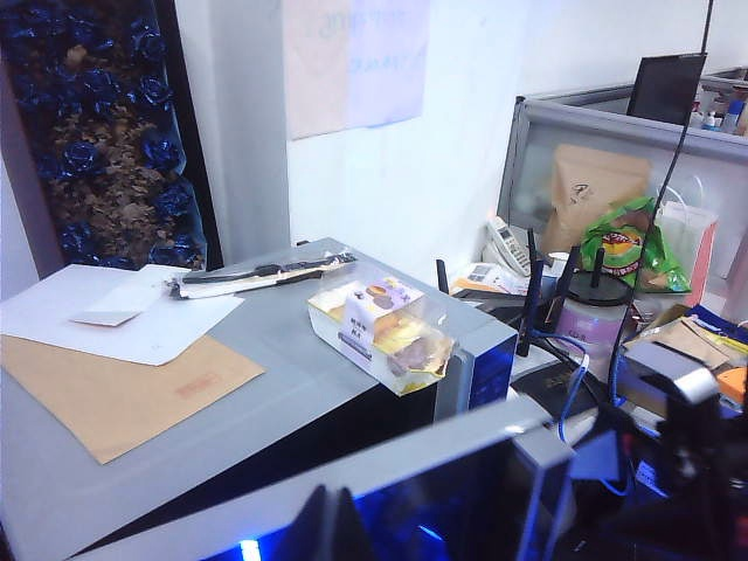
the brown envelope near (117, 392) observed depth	43.1cm
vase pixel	no vase in this image
